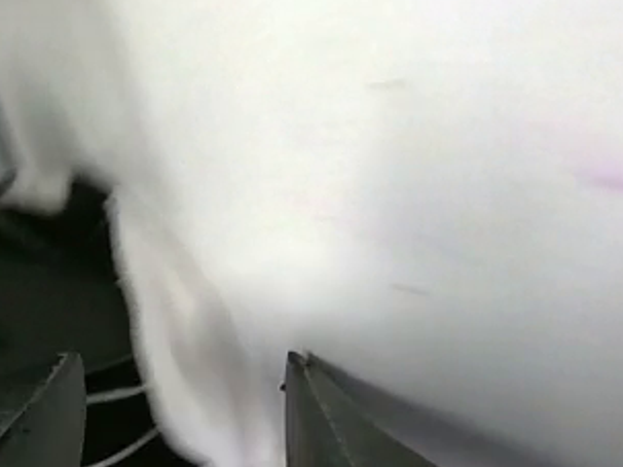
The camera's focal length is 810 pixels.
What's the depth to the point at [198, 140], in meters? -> 0.141 meters
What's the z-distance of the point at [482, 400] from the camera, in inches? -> 4.5 inches
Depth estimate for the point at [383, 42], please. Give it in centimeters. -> 9.7 centimeters
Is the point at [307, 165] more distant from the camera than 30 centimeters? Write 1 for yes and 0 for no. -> 0
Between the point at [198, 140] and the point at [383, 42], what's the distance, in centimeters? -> 5.2 centimeters
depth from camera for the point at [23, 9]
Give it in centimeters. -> 17.4 centimeters
